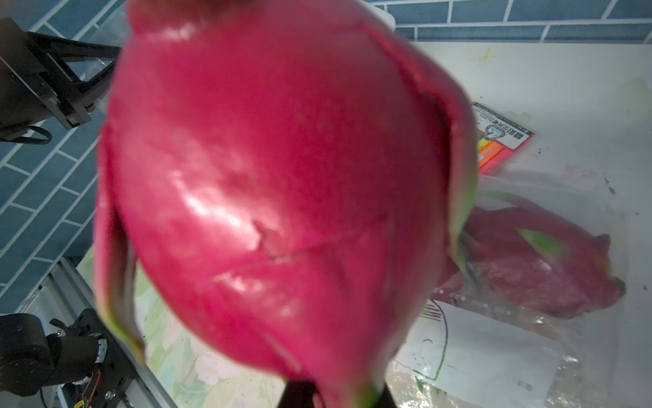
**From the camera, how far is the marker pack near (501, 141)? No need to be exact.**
Around 31 cm

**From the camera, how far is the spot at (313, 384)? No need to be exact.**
Around 7 cm

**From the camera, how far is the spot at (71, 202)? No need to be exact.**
Around 52 cm

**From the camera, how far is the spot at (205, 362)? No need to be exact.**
Around 34 cm

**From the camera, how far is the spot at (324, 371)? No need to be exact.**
Around 6 cm

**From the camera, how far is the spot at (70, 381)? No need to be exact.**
Around 35 cm

